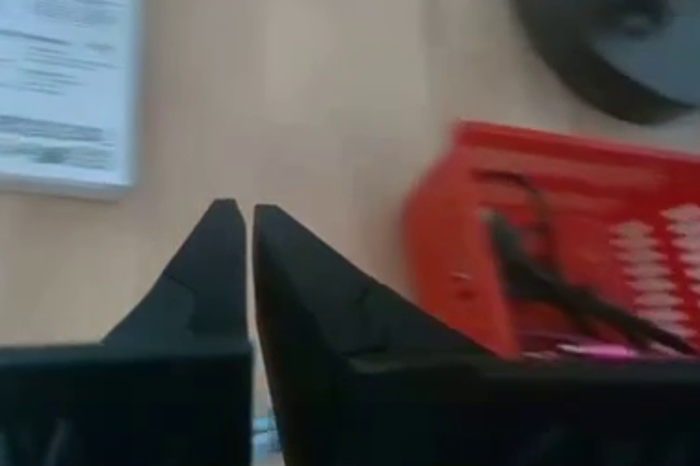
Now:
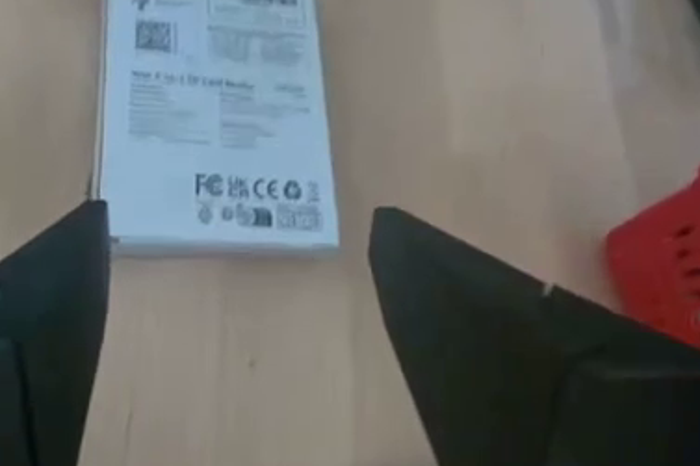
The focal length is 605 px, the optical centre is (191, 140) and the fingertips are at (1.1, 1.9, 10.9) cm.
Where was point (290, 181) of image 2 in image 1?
[86, 126]
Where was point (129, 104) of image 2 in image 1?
out of view
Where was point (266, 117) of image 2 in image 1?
[71, 70]
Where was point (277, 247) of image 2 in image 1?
[65, 182]
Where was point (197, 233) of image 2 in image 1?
out of view
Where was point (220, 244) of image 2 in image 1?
[7, 175]
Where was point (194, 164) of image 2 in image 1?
out of view
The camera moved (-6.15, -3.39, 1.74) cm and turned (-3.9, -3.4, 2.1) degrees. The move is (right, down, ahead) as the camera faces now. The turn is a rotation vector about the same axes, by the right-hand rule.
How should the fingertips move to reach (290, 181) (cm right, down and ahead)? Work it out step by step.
In image 1: (86, 126)
Lens distortion: small
Without the rotation = (86, 126) rotated by (3.9, 3.4, -2.1) degrees = (121, 88)
Shift in x = 121 - 290 = -169 px
Pixels from centre = 121 - 191 = -70 px
Depth = (focal length * move right - pixels from centre * move ahead) / shift = (605 * (-6.15) - (-70) * 1.74) / (-169) = (-3720.75 - (-121.8)) / (-169) = -3598.95 / (-169) = 21.3 cm
Right of the camera = (x - centre x) * depth / focal length = (290 - 191) * 21.3 / 605 = 3.5 cm
Down from the camera = (y - centre y) * depth / focal length = (181 - 140) * 21.3 / 605 = 1.4 cm
Offset = (right, down, depth) - fingertips = (3.5, 1.4, 21.3) - (1.1, 1.9, 10.9) = (2.4, -0.5, 10.4) cm
Between the fingers? no
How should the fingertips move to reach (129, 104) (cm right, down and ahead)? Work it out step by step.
In image 1: out of view, so can't triangulate
Depth by eye ≈ 20.9 cm
Right of the camera = (x - centre x) * depth / focal length = (129 - 191) * 20.9 / 605 = -2.1 cm
Down from the camera = (y - centre y) * depth / focal length = (104 - 140) * 20.9 / 605 = -1.2 cm
Offset = (right, down, depth) - fingertips = (-2.1, -1.2, 20.9) - (1.1, 1.9, 10.9) = (-3.2, -3.1, 10.0) cm
Between the fingers? no
